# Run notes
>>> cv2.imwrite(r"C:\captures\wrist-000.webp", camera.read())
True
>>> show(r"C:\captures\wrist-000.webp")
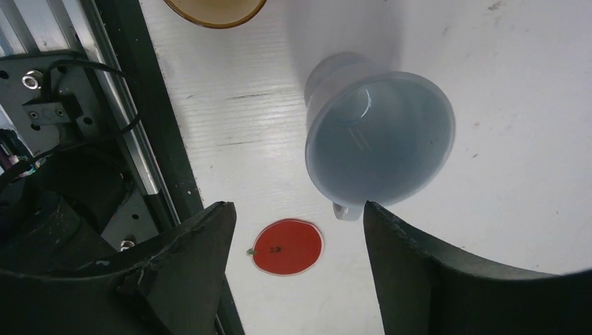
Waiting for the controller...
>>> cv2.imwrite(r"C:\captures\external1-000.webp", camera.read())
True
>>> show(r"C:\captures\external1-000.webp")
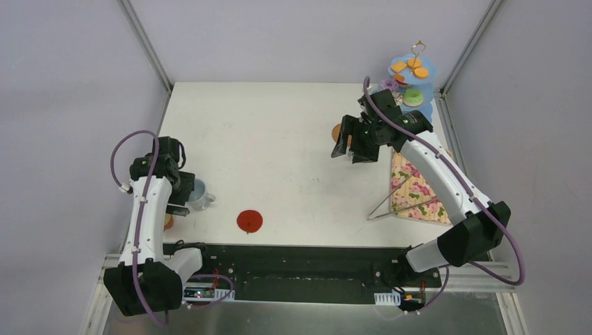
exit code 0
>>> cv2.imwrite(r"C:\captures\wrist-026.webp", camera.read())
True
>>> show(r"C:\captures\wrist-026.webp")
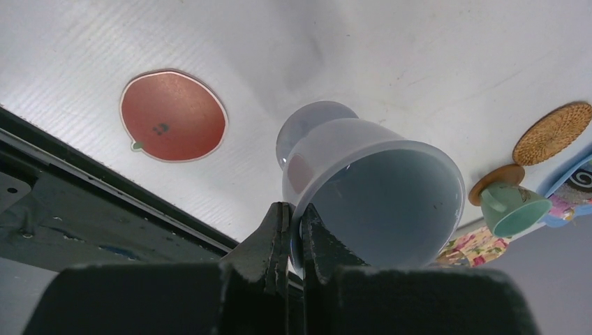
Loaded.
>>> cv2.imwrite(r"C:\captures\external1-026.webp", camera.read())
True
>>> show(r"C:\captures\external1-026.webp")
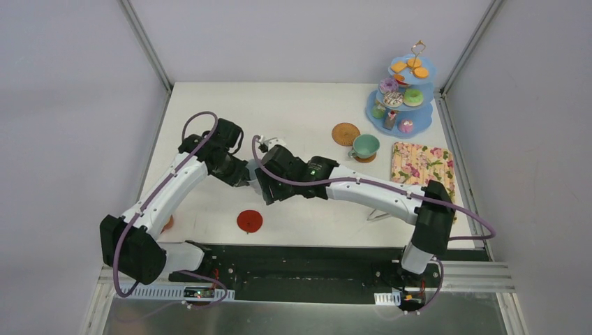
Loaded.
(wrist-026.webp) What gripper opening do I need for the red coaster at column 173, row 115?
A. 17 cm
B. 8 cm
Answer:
B. 8 cm
